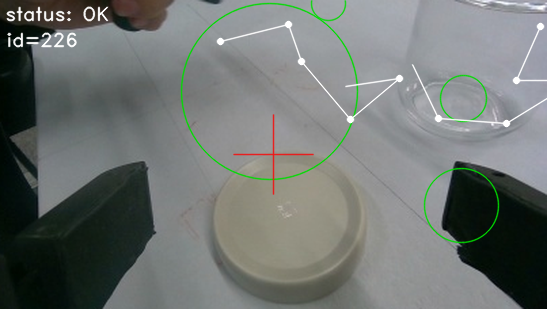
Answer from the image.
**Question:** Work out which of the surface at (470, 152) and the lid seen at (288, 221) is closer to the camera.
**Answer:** the lid seen at (288, 221)

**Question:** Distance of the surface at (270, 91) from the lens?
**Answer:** 0.256 m

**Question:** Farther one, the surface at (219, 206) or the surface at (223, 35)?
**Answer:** the surface at (223, 35)

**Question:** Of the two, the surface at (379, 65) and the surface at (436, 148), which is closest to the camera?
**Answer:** the surface at (436, 148)

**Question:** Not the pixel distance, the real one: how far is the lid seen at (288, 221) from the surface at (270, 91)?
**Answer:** 0.136 m

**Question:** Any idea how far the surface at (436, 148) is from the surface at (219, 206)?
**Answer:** 0.149 m

